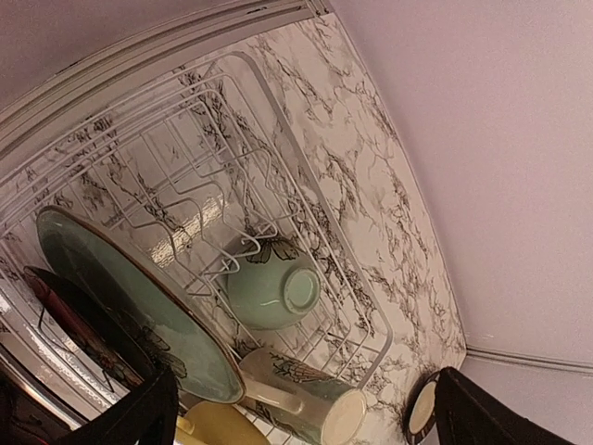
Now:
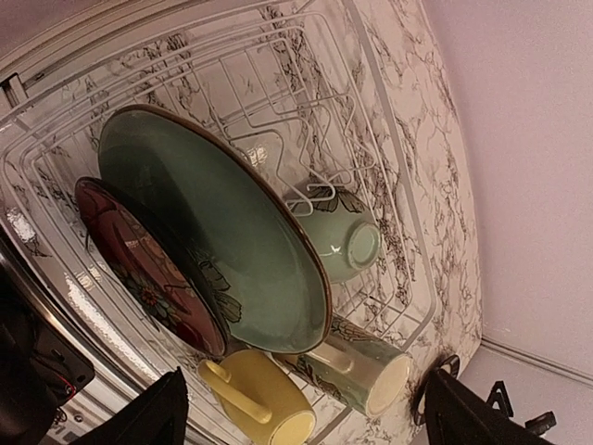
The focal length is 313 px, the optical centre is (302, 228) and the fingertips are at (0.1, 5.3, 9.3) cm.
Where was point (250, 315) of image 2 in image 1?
[192, 372]
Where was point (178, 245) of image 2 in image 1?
[105, 321]
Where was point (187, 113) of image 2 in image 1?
[119, 188]
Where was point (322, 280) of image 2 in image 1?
[221, 349]
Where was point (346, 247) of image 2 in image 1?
[283, 294]
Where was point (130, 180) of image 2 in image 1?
[66, 263]
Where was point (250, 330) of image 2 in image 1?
[196, 385]
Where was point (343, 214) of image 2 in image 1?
[276, 263]
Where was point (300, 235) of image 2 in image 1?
[190, 315]
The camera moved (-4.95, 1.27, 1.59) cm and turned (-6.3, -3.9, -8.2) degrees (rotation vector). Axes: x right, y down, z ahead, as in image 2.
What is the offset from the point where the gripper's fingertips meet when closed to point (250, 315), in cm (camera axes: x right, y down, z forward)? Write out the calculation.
In image 1: (192, 372)
Lens distortion: too large to triangulate
Estimated depth ≈ 23.0 cm
Right of the camera ≈ -4.0 cm
Down from the camera ≈ 6.6 cm
From the fingertips = (right, down, depth) − fingertips = (-4.0, 6.6, 23.0) − (0.1, 5.3, 9.3) = (-4.1, 1.3, 13.7) cm
Between the fingers? no
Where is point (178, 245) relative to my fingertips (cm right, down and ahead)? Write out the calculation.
In image 1: (105, 321)
Lens distortion: too large to triangulate
Estimated depth ≈ 15.1 cm
Right of the camera ≈ -6.3 cm
Down from the camera ≈ 0.8 cm
From the fingertips = (right, down, depth) − fingertips = (-6.3, 0.8, 15.1) − (0.1, 5.3, 9.3) = (-6.4, -4.5, 5.8) cm
Between the fingers? no
